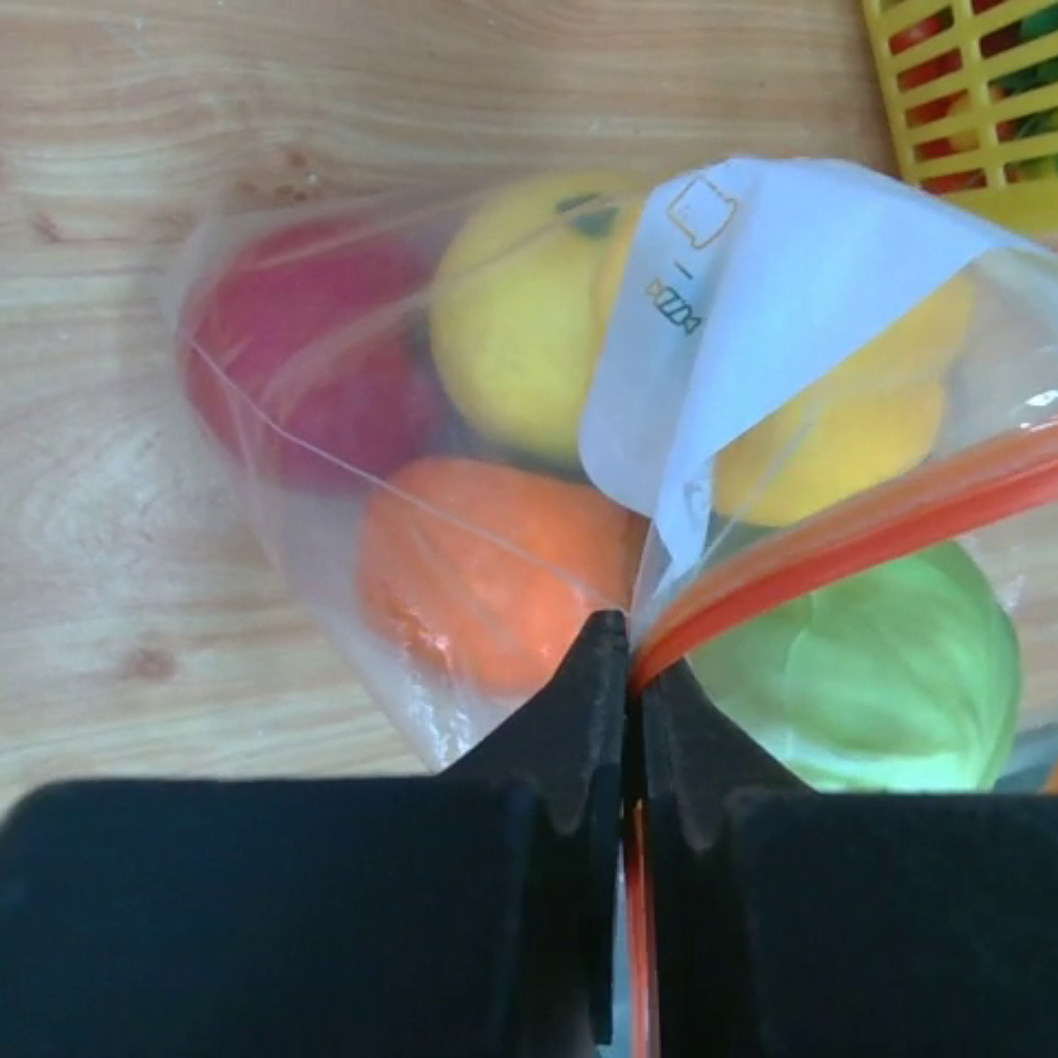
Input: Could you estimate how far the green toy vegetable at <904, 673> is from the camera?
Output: The depth is 17.6 centimeters.
